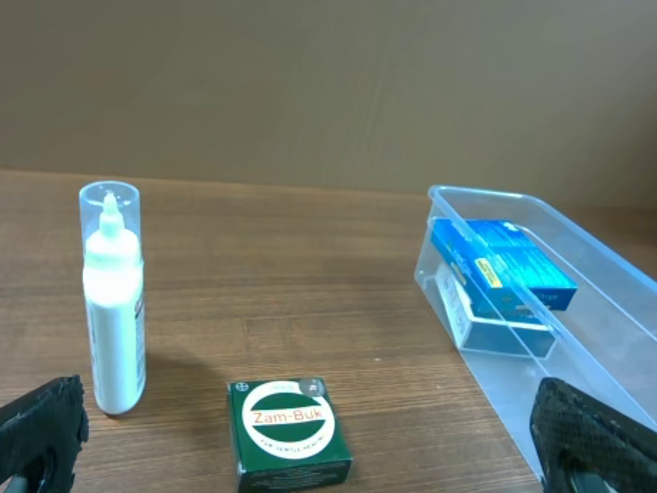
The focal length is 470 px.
Prompt: To centre the container located at (643, 354), which direction would be productive to pan, right or left?
Response: right

Prompt: To back away from the container located at (643, 354), should the gripper move toward the right or left side of the image?
Response: left

